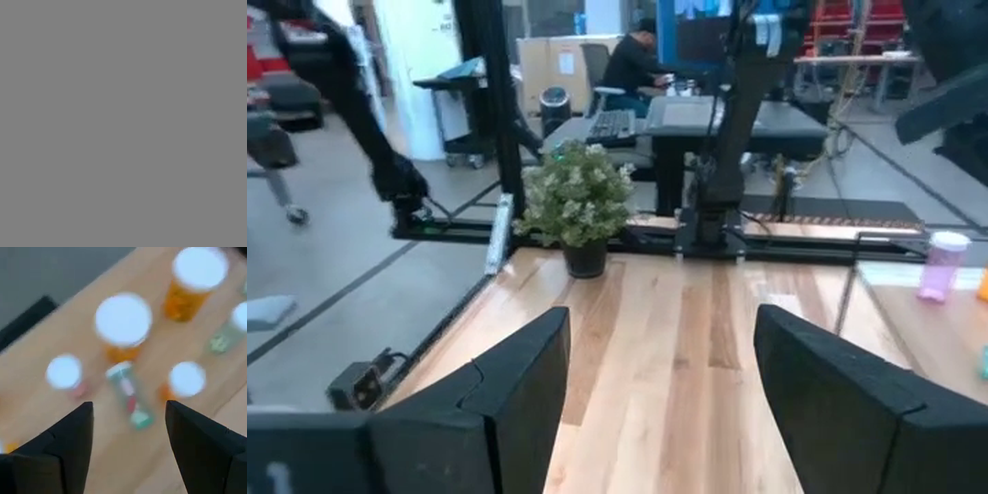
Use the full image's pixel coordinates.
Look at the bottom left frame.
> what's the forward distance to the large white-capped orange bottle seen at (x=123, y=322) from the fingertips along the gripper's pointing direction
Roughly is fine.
Approximately 8 cm.
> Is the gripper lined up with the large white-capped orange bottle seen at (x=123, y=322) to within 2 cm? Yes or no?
No.
